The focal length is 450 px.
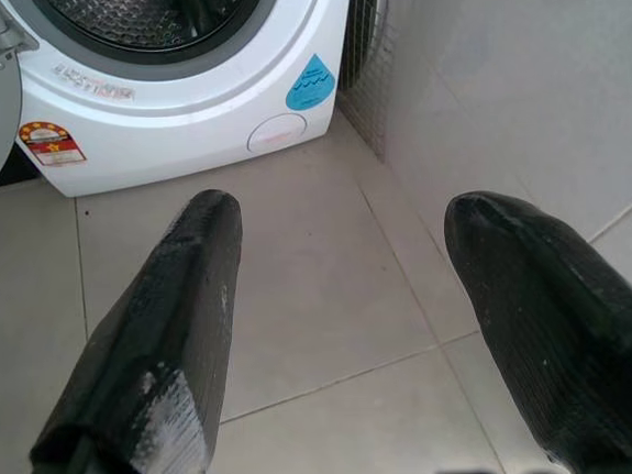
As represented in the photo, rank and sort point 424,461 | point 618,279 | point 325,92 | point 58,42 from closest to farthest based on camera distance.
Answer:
point 618,279
point 58,42
point 424,461
point 325,92

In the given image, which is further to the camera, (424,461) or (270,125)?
(270,125)

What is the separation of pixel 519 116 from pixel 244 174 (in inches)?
21.20

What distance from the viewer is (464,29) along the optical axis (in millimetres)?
602

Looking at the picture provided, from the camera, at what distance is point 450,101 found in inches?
26.73

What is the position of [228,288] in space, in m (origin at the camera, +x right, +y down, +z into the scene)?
(-0.016, 0.009, 0.083)

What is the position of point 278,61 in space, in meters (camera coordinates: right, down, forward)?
(-0.059, -0.282, 0.708)

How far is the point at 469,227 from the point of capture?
9.0 centimetres

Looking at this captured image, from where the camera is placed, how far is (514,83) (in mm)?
550

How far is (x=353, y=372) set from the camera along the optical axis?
2.484 feet

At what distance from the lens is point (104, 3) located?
0.80m

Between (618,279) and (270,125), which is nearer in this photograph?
(618,279)

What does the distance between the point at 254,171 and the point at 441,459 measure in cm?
61.6

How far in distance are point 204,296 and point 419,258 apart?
2.713 feet

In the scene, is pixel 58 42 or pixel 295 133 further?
pixel 295 133

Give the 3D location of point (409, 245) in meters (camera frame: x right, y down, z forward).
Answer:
(0.181, 0.016, 0.874)

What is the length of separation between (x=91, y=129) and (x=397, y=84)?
1.687 ft

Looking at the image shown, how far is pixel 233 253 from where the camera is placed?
0.300 ft

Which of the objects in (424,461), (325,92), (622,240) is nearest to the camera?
(622,240)

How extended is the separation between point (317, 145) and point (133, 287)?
93.1 cm

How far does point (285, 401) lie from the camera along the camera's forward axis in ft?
2.38

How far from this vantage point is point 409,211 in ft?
2.96

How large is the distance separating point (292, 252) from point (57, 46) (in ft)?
1.60
